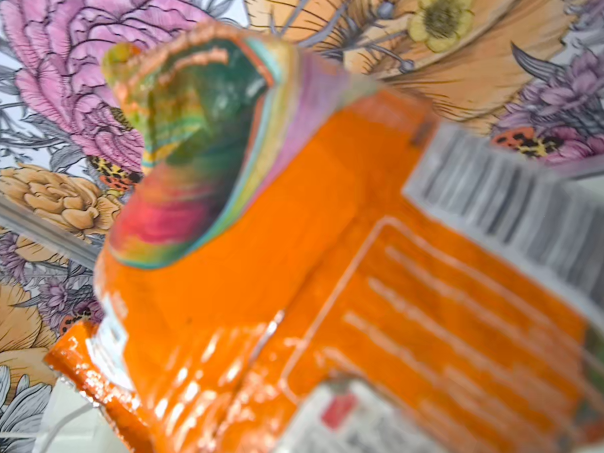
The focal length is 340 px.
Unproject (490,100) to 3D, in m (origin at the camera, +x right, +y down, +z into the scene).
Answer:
(0.215, -0.135, 0.429)

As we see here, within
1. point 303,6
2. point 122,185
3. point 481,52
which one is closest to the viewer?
point 303,6

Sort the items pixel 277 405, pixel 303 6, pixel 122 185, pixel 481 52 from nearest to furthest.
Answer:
1. pixel 277 405
2. pixel 303 6
3. pixel 481 52
4. pixel 122 185

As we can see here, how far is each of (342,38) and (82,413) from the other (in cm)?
45.7

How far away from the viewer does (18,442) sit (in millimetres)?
619

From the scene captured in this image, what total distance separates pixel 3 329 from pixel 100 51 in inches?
24.13

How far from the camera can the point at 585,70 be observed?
0.40m

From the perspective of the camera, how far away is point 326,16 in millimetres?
357

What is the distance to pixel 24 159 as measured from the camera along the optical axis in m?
0.56

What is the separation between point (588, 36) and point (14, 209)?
0.97 m

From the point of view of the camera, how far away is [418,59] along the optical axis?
0.39 meters

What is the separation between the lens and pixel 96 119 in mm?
480

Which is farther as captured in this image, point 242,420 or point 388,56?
point 388,56

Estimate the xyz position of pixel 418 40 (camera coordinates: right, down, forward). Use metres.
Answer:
(0.117, -0.177, 0.374)

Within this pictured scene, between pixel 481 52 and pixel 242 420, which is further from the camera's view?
pixel 481 52

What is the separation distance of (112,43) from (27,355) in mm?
670

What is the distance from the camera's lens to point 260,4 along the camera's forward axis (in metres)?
0.35

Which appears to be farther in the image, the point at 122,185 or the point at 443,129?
the point at 122,185

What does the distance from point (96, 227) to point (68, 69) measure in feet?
1.37

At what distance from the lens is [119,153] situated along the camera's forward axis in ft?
1.75

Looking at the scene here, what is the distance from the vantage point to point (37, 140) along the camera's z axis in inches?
20.47

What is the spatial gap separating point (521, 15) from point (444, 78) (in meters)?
0.08

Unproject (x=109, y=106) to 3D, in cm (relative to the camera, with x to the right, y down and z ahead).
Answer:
(-27.5, -15.9, 45.8)
